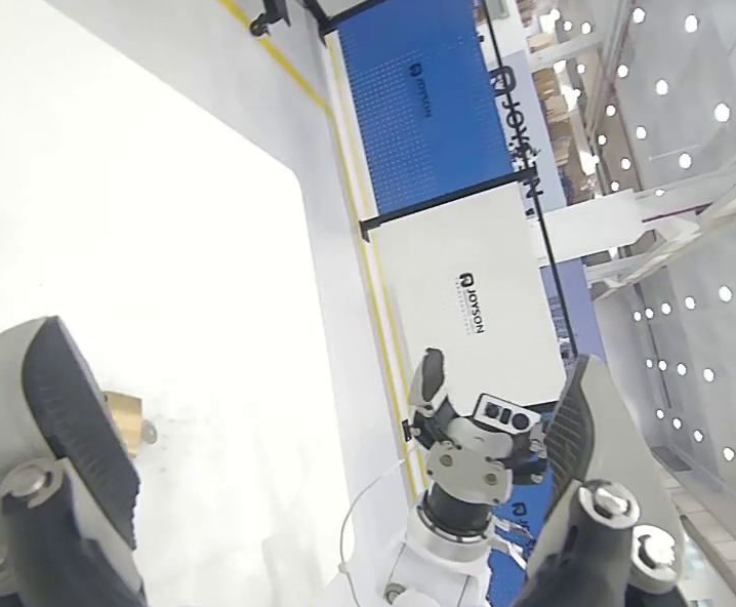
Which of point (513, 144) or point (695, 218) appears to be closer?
point (513, 144)

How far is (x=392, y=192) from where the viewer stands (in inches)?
129.18

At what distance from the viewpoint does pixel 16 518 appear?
0.07 meters

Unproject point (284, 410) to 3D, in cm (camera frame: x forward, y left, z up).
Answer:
(57.9, 10.0, -12.9)

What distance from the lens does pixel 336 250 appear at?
9.254 ft

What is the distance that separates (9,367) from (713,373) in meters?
6.92

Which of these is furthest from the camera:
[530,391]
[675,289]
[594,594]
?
[675,289]

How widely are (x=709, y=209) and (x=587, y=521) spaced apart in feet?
19.07

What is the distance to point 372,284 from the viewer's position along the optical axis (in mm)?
3306

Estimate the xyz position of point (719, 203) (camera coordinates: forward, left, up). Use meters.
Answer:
(4.671, -3.258, 0.926)

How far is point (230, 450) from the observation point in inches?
18.29

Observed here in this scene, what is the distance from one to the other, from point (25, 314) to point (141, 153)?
0.666ft

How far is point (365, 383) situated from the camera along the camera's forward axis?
2814 millimetres

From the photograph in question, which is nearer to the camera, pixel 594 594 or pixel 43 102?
pixel 594 594

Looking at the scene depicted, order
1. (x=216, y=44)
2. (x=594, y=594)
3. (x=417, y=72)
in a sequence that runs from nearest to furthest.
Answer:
(x=594, y=594), (x=216, y=44), (x=417, y=72)

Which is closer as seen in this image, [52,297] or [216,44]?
[52,297]

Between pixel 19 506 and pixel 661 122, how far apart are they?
6.55 metres

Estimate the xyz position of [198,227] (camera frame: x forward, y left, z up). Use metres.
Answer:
(0.501, 0.175, 0.079)

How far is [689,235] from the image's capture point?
519.6 cm

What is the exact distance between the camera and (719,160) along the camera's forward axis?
4812 mm

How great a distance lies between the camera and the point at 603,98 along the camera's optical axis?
592.7 cm

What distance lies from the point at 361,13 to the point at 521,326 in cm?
230.4

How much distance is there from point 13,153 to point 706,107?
592.7cm
